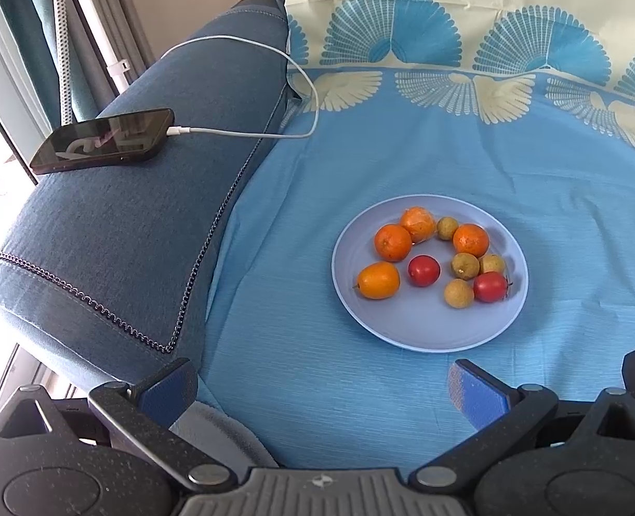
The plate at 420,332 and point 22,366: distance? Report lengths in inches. ~41.9 inches
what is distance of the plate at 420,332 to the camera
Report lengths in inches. I'd estimate 13.5 inches.
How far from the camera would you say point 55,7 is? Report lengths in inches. The camera is 19.4 inches from point 55,7.
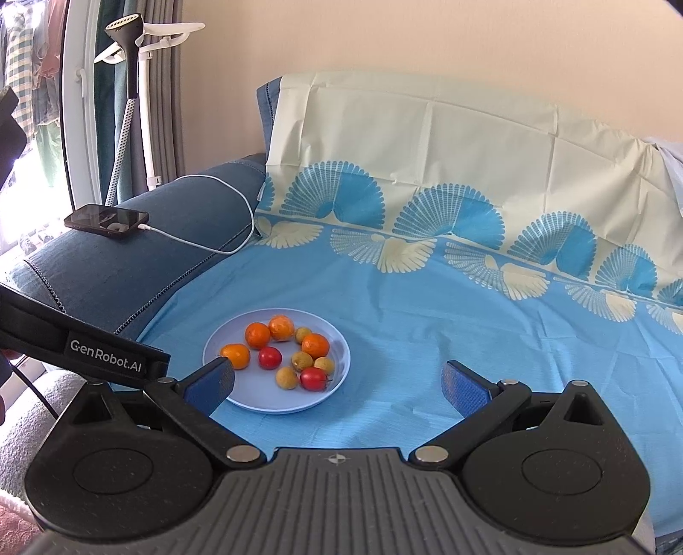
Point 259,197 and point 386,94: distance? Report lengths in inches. ~16.1 inches
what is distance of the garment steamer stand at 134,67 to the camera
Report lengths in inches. I'd estimate 23.4 inches.
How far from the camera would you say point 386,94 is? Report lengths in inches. The camera is 26.3 inches from point 386,94.
